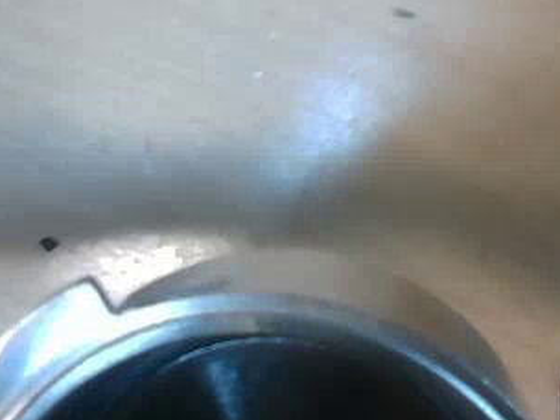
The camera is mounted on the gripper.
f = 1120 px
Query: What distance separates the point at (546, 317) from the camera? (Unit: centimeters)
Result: Depth: 23.6cm.
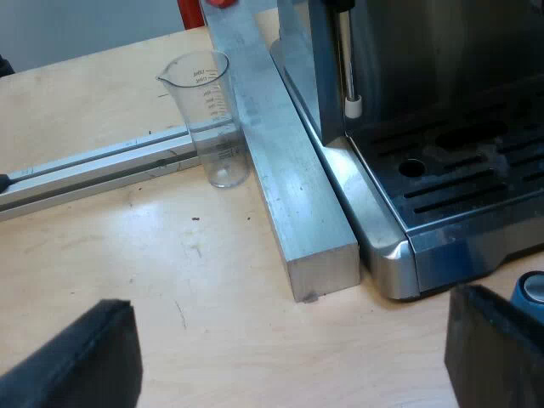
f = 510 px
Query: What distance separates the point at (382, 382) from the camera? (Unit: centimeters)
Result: Depth: 33.3cm.
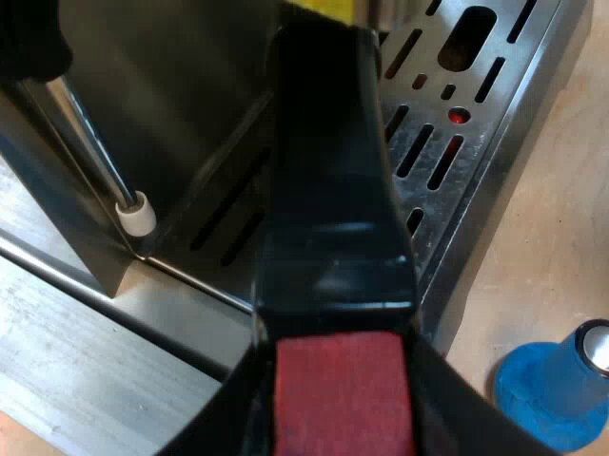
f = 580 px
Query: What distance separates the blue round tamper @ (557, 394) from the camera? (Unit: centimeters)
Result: Depth: 23.8cm.
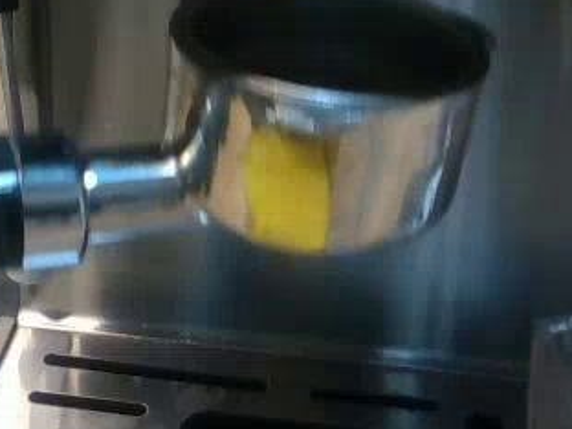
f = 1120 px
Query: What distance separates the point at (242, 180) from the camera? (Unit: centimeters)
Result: Depth: 20.3cm.
